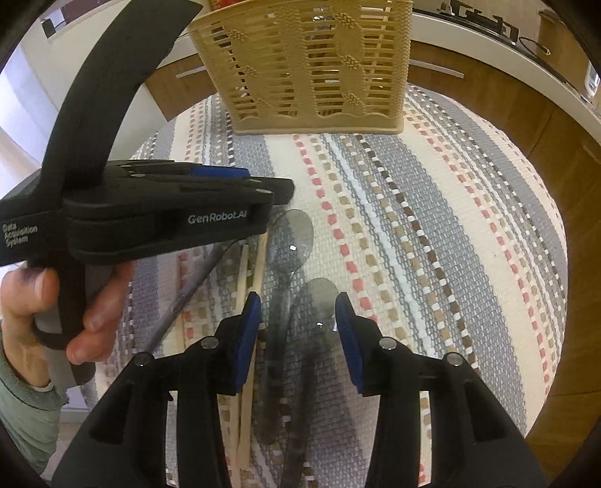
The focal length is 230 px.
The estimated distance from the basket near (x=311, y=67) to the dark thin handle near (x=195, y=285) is 195mm.
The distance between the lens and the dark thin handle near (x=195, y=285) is 163mm.
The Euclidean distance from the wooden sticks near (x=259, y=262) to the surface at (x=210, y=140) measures 177mm.
